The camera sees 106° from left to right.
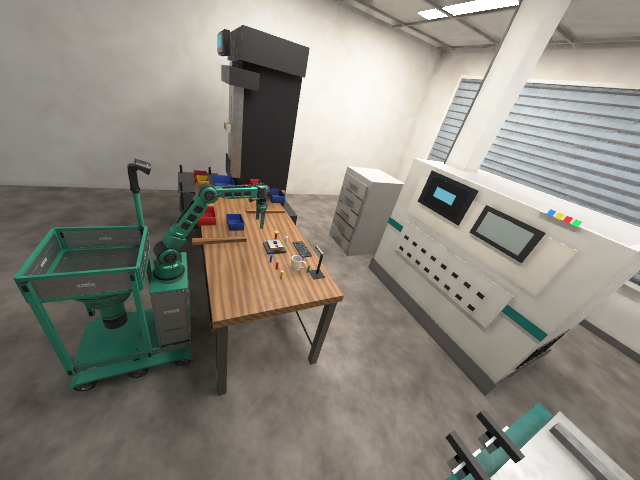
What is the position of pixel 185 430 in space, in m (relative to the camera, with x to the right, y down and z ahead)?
(-0.870, 1.232, 1.547)

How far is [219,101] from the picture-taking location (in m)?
3.92

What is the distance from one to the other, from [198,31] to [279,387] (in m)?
4.58

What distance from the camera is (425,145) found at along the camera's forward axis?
5.55 m

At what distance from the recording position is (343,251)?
149.47 inches

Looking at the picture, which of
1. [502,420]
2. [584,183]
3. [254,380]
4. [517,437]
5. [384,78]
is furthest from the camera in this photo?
[384,78]

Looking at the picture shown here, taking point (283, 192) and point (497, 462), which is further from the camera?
point (283, 192)

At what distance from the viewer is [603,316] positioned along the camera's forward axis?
3.28 metres

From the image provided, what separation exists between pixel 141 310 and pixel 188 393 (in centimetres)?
75.0

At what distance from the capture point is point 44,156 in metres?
3.40

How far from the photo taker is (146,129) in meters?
3.72

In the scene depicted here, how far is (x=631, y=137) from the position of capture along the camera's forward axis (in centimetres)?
295.2

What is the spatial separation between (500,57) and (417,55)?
3308mm

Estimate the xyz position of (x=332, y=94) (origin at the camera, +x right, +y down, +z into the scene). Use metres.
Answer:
(0.241, -2.803, 4.610)

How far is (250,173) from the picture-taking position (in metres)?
3.02

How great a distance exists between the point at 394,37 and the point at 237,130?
3982 mm

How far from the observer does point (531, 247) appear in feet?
5.97

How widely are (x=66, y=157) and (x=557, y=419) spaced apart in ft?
19.21

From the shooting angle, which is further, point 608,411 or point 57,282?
point 608,411

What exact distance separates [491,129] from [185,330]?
3399 millimetres

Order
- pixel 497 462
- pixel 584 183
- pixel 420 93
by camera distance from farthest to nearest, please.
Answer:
pixel 420 93 → pixel 584 183 → pixel 497 462

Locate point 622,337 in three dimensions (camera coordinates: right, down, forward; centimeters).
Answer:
(397.2, 128.0, 314.1)
